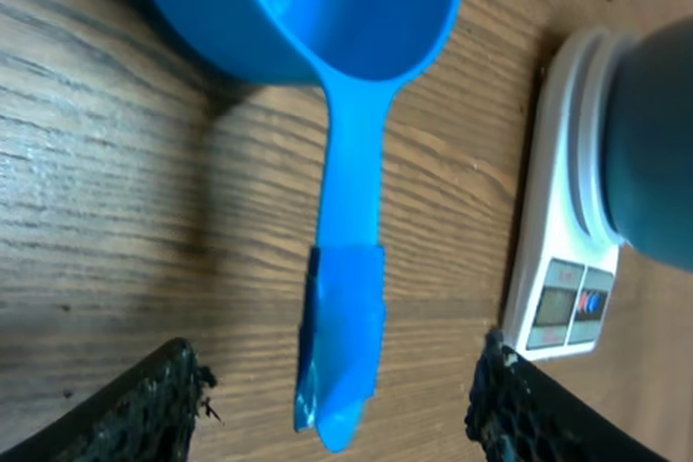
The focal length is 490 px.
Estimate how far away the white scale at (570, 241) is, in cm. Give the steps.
Real size ≈ 20.7 cm
Edge pixels: (549, 357), (603, 29)
Apparent size = sqrt((603 - 549)^2 + (357 - 29)^2) = 332 px
Depth = focal length * real size / apparent size = 490 * 20.7 / 332 = 30.6 cm
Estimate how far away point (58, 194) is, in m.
0.110
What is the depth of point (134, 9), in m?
0.120
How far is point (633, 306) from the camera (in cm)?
52.4
